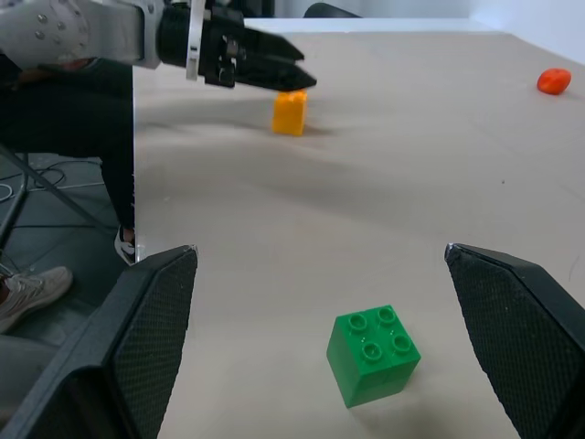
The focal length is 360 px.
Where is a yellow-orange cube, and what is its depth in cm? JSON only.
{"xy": [288, 111], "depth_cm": 36.0}
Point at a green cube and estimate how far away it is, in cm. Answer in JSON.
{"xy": [374, 354], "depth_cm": 16.4}
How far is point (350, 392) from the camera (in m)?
0.169
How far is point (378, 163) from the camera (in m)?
0.345
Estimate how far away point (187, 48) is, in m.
0.296
